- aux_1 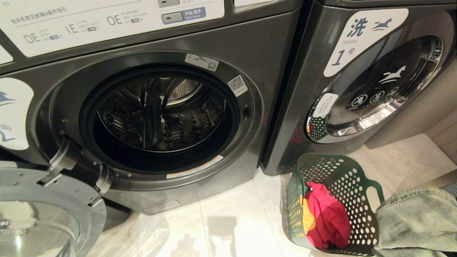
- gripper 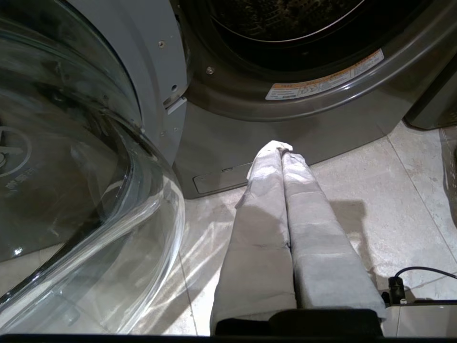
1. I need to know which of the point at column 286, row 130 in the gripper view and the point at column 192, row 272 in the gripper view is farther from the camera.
The more distant is the point at column 192, row 272 in the gripper view.
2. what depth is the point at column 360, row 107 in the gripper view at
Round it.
67 cm.
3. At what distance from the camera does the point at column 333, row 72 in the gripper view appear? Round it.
The point at column 333, row 72 in the gripper view sits about 59 cm away.
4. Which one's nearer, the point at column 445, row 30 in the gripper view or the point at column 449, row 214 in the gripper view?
The nearer one is the point at column 445, row 30 in the gripper view.
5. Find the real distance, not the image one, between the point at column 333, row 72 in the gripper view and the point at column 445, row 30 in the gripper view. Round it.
The distance is about 21 cm.
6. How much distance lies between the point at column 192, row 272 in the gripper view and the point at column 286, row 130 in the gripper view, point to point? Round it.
Around 43 cm, point to point.
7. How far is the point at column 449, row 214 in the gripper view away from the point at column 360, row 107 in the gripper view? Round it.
They're about 43 cm apart.
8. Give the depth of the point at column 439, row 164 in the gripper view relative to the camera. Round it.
87 cm, roughly.
